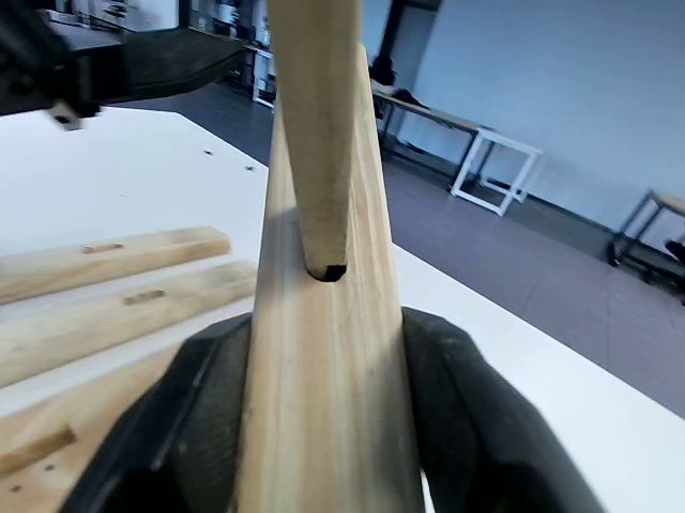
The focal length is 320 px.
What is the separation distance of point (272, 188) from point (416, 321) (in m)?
0.073

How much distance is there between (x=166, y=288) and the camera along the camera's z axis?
0.272 metres

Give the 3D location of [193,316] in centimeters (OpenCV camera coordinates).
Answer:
(-11.6, 2.8, 25.9)

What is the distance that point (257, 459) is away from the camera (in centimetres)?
7.1

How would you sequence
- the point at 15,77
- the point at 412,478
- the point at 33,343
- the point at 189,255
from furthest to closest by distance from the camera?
1. the point at 189,255
2. the point at 33,343
3. the point at 15,77
4. the point at 412,478

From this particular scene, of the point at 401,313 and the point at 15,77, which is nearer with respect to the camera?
the point at 401,313

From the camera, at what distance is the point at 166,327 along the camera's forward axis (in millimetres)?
243

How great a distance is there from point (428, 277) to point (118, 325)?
1.070 feet

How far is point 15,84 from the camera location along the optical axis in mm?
146

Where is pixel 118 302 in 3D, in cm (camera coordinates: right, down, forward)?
(-16.9, 1.6, 24.9)

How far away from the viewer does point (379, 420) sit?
74 mm

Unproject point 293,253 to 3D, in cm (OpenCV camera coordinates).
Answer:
(-1.3, -0.8, 9.7)

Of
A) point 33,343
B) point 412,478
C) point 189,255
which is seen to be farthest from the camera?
point 189,255

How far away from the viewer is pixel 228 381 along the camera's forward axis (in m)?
0.070

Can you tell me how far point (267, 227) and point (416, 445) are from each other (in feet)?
0.251

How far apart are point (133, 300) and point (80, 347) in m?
0.050

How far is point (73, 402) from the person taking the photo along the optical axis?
180 millimetres

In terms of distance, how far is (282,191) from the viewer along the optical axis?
11.7 centimetres

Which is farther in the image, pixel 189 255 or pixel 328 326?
pixel 189 255

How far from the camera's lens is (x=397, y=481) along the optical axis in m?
0.069

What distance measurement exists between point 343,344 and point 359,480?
30 mm

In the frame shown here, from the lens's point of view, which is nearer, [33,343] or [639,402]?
[33,343]

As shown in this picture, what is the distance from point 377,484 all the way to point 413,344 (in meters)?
0.032
